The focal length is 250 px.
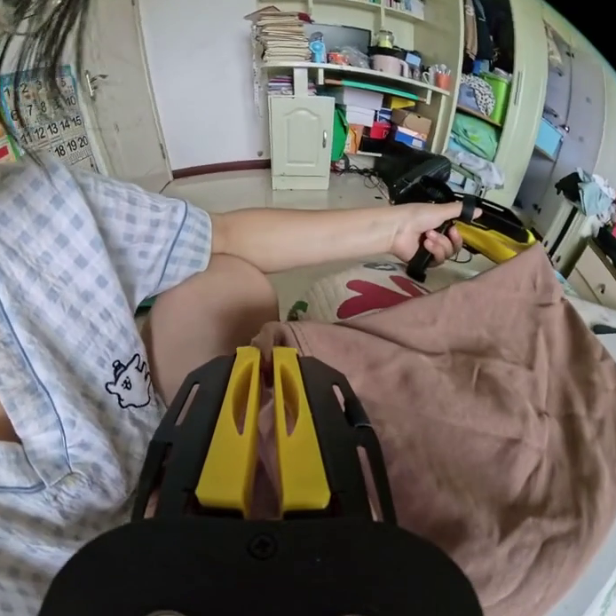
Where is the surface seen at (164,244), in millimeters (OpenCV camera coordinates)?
(-134, -66, 212)

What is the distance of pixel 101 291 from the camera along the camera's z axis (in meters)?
0.151

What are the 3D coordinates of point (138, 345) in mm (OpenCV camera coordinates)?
(-150, 29, 185)

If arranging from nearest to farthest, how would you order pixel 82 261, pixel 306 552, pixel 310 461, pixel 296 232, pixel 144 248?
pixel 306 552 → pixel 310 461 → pixel 82 261 → pixel 144 248 → pixel 296 232

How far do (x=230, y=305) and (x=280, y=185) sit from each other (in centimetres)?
175.5

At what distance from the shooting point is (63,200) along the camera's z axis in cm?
11.9

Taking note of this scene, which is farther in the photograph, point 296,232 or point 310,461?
point 296,232

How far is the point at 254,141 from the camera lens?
6.438ft

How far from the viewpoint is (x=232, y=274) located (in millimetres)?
261

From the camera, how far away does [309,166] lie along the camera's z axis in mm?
1647

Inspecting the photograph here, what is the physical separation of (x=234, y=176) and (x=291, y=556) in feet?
7.863

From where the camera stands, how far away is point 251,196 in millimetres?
1703

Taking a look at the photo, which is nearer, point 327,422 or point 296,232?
point 327,422

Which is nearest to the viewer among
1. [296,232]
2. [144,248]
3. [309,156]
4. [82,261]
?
[82,261]

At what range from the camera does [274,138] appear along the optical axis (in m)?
1.488

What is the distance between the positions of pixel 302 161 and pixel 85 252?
5.830 ft

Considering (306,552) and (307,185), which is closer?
(306,552)

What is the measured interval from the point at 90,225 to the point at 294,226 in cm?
21.0

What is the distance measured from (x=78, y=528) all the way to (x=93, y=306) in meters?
0.178

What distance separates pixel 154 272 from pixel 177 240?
38 mm

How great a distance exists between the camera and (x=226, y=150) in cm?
200.1

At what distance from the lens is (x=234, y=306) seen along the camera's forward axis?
25.1cm

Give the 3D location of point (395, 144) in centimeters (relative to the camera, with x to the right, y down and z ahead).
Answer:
(70.2, -126.3, 168.6)
